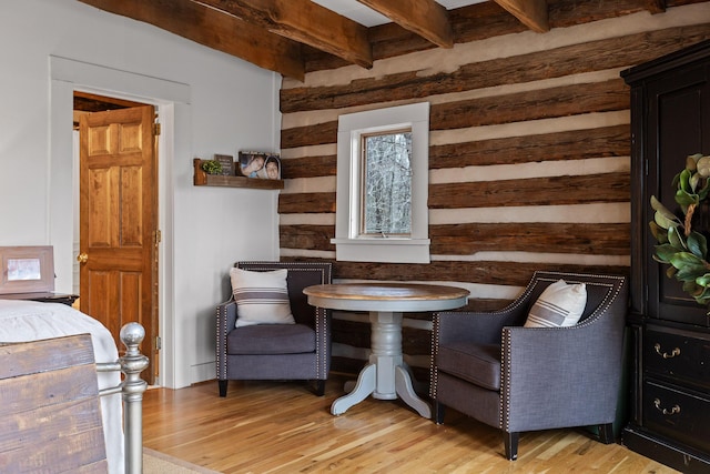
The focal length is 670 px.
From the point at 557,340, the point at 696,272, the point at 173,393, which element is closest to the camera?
the point at 696,272

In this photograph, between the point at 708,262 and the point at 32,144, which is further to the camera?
the point at 32,144

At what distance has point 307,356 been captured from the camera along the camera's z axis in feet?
15.0

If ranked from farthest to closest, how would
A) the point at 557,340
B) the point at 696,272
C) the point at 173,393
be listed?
1. the point at 173,393
2. the point at 557,340
3. the point at 696,272

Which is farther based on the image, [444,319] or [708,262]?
[444,319]

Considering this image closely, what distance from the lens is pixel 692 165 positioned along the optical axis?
297cm

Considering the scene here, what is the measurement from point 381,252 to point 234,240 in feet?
3.94

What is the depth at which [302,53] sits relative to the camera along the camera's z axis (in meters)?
5.57

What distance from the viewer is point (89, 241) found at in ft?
17.5

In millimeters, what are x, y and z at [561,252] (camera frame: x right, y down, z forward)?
(1288, 97, 4148)

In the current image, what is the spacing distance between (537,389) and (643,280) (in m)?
0.79

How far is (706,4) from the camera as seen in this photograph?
3592 mm

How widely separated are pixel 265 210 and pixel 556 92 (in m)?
2.59

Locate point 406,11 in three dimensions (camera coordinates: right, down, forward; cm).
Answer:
(32, -139, 410)

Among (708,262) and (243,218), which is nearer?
(708,262)

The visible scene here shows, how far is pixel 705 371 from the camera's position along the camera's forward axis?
3.08 m

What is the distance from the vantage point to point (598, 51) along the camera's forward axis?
4.00 m

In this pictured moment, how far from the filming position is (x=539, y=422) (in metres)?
3.46

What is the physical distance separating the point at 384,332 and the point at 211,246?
1637 millimetres

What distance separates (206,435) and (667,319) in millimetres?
2527

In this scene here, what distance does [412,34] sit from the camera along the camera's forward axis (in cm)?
491

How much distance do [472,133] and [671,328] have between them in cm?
190

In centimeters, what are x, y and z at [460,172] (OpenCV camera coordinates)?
(74, -45, 465)
